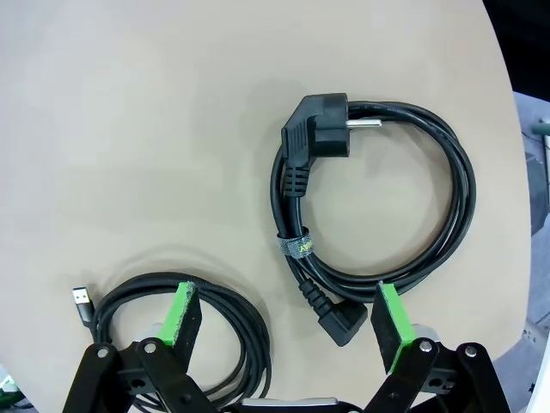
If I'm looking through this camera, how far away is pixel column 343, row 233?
about 21.4 cm
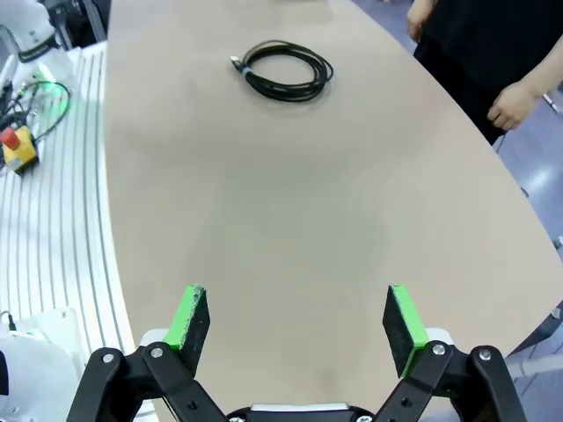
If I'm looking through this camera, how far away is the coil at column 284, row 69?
about 50.7 cm
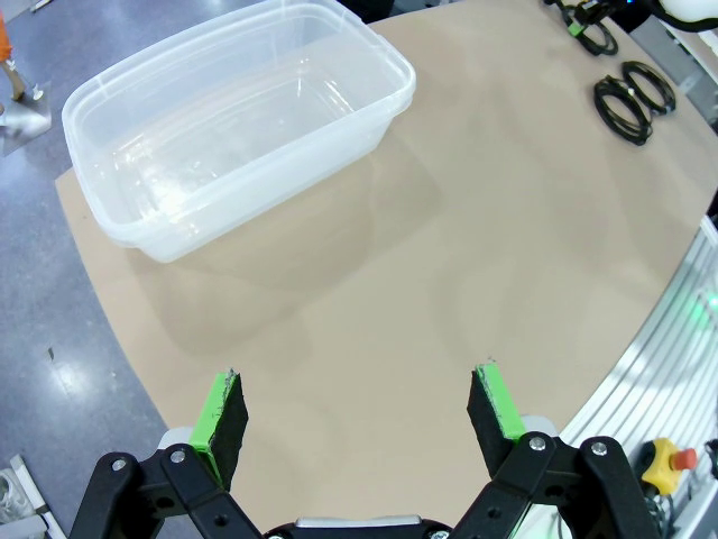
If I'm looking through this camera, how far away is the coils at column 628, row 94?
about 59.4 cm
